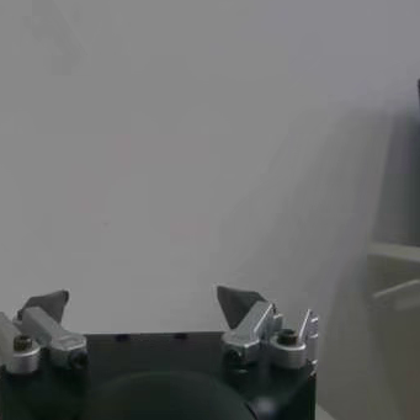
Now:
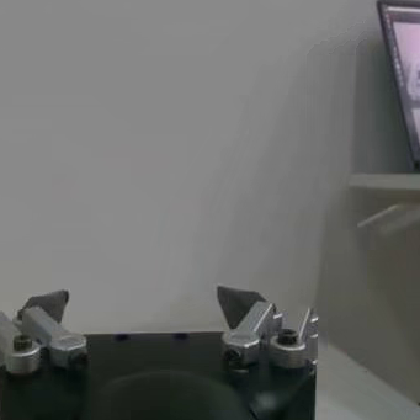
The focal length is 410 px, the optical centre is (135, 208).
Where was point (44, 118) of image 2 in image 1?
[80, 125]
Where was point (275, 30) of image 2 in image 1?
[318, 88]
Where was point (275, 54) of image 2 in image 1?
[314, 111]
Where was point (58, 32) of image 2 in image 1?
[110, 47]
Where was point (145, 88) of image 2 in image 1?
[184, 116]
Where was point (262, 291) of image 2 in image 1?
hidden
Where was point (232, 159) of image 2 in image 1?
[255, 203]
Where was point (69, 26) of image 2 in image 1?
[122, 43]
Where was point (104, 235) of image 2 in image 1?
[113, 253]
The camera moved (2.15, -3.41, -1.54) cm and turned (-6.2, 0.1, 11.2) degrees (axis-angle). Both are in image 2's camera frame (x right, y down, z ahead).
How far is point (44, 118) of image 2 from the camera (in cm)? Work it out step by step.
Same point in image 1: (80, 125)
Lens distortion: small
Corrected for the turn = (80, 125) rotated by (6.2, -0.1, -11.2) degrees = (58, 91)
Disparity in y = 91 - 118 = -27 px
Pixels from centre = 91 - 208 = -117 px
Depth = (focal length * move down - pixels from centre * move ahead) / disparity = (410 * (-3.41) - (-117) * (-1.54)) / (-27) = (-1398.1 - 180.18) / (-27) = -1578.28 / (-27) = 58.5 cm
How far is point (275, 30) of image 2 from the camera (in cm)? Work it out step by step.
Same point in image 1: (318, 88)
Lens distortion: small
Corrected for the turn = (318, 88) rotated by (6.2, -0.1, -11.2) degrees = (293, 3)
Disparity in y = 3 - 30 = -27 px
Pixels from centre = 3 - 208 = -205 px
Depth = (focal length * move down - pixels from centre * move ahead) / disparity = (410 * (-3.41) - (-205) * (-1.54)) / (-27) = (-1398.1 - 315.7) / (-27) = -1713.8 / (-27) = 63.5 cm
